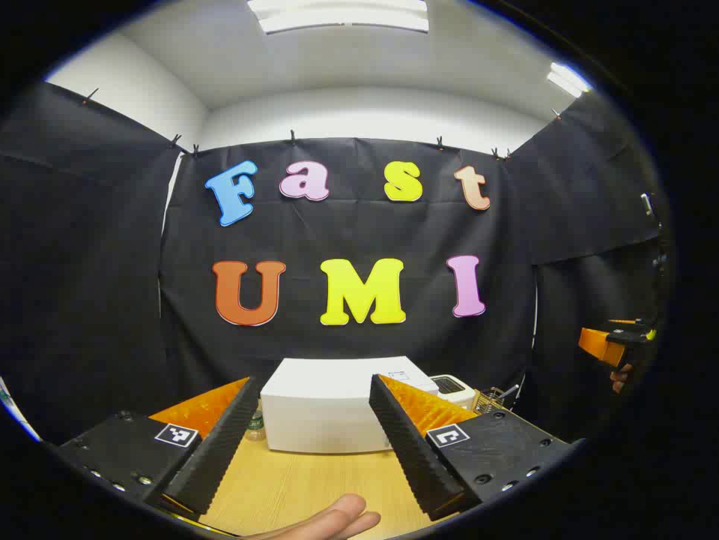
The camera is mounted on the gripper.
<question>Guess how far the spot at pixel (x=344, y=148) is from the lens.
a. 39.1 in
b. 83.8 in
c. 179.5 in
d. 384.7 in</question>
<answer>a.</answer>
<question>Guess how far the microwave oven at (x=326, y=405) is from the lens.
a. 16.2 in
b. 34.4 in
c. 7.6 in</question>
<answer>a.</answer>
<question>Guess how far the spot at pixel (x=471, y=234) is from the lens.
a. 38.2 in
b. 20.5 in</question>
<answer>a.</answer>
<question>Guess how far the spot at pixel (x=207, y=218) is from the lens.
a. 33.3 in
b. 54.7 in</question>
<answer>a.</answer>
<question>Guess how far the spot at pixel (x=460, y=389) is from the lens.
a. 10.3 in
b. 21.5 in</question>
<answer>b.</answer>
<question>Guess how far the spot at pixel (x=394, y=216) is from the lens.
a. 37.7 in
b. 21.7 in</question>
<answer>a.</answer>
